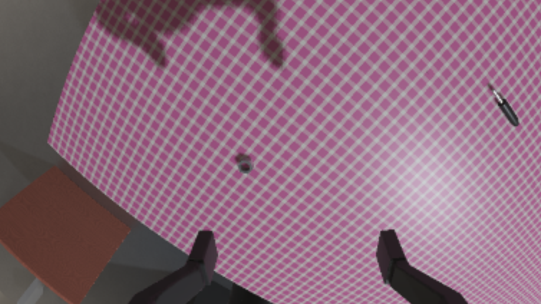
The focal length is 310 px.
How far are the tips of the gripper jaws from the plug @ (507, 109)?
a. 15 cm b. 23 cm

b

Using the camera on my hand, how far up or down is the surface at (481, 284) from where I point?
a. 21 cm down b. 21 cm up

a

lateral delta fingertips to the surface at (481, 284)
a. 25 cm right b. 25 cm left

a

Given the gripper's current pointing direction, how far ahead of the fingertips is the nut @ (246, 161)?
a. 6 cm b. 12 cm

b

